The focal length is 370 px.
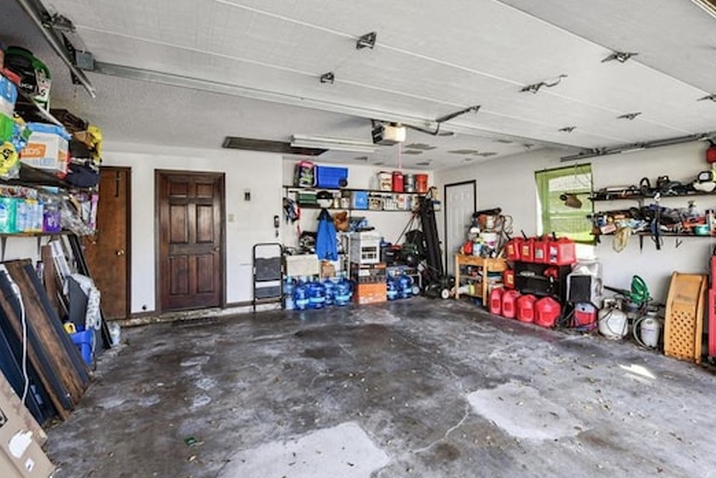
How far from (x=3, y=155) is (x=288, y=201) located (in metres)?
4.49

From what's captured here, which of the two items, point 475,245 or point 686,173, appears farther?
point 475,245

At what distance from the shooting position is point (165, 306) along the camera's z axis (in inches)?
219

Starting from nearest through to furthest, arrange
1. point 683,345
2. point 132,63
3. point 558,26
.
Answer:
point 558,26
point 132,63
point 683,345

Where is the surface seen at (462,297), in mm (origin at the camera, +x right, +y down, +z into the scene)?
(2006, 1093, 6812)

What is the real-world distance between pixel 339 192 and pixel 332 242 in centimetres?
99

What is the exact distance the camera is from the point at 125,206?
536cm

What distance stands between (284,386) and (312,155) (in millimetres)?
3993

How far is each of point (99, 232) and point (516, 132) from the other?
560cm

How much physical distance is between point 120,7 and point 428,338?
4.06 metres

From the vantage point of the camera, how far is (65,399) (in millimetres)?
2820

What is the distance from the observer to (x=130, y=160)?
537 centimetres

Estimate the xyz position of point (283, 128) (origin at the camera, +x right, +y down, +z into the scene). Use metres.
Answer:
(-0.85, -1.29, 4.28)

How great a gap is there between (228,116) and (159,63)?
54.4 inches

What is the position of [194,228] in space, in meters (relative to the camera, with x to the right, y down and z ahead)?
(-2.46, -0.17, 5.72)

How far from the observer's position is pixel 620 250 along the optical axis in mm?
4711

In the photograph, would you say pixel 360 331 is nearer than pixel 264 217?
Yes

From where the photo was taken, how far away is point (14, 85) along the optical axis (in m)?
2.04

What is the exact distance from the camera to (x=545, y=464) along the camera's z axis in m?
2.10

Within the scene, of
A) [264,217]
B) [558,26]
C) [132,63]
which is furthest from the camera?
[264,217]

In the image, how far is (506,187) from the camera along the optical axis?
6.26 meters

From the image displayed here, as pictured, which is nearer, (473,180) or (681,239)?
(681,239)

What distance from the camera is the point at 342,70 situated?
2.49 meters
